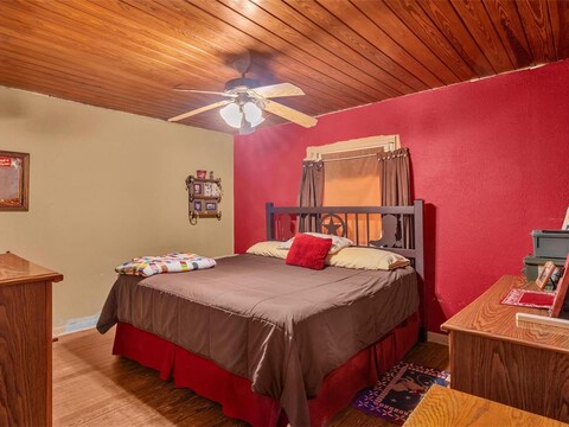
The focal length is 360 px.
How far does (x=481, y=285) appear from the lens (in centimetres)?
299

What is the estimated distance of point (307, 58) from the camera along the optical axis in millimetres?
2494

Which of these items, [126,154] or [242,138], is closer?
[126,154]

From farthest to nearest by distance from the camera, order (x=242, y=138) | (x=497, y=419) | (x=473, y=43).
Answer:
(x=242, y=138), (x=473, y=43), (x=497, y=419)

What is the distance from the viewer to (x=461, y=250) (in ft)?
10.1

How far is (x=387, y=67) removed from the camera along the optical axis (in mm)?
2687

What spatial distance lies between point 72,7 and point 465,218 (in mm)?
3126

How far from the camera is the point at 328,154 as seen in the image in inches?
155

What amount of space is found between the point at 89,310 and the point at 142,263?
1.30m

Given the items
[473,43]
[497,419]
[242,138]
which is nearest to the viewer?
[497,419]

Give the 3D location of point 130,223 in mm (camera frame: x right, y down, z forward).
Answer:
(-1687, 111, 3837)

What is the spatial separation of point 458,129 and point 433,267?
1.22 metres

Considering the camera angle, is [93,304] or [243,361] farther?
[93,304]

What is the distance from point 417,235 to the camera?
3164 millimetres

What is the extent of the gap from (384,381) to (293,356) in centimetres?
111

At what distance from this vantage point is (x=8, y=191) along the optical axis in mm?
2978

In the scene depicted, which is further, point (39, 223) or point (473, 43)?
point (39, 223)

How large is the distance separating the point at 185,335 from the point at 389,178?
231 cm

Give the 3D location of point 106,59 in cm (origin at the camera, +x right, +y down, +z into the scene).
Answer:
(-126, -109, 247)

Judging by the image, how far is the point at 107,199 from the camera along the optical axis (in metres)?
3.64

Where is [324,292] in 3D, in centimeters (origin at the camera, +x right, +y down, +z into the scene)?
(24, 49, 220)

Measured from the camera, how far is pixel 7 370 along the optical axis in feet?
4.11

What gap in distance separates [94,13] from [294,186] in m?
2.74
